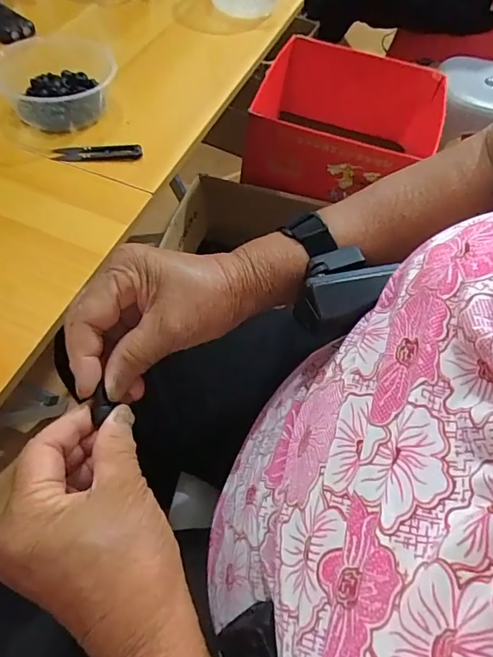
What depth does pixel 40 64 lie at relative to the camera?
56.1cm

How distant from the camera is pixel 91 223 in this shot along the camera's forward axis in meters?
0.473

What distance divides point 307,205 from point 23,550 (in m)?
0.870

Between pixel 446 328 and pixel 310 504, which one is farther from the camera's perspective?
pixel 310 504

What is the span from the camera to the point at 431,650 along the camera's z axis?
140mm

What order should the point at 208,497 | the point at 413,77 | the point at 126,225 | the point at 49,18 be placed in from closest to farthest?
the point at 208,497
the point at 126,225
the point at 49,18
the point at 413,77

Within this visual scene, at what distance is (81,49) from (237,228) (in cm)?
51.6

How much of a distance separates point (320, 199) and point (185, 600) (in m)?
0.856

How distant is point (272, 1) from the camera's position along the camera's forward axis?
2.517ft

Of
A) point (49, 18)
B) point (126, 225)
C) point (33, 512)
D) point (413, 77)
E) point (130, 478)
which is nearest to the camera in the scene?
point (33, 512)

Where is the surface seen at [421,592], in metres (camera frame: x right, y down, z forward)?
(0.054, 0.082, 0.149)

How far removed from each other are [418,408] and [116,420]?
167mm

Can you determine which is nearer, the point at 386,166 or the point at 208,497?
the point at 208,497

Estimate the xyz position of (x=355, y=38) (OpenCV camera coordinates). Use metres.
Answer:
(0.410, -1.090, 1.714)

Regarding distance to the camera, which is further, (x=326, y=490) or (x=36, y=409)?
(x=36, y=409)

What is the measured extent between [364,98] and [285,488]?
1.086 m

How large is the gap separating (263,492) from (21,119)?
0.513 m

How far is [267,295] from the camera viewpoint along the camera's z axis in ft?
0.966

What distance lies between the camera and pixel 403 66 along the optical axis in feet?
3.330

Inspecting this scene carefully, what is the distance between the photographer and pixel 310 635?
7.37 inches

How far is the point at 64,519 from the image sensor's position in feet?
0.700

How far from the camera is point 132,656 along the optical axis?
0.198 m

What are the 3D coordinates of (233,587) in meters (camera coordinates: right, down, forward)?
(-0.008, 0.152, 0.278)
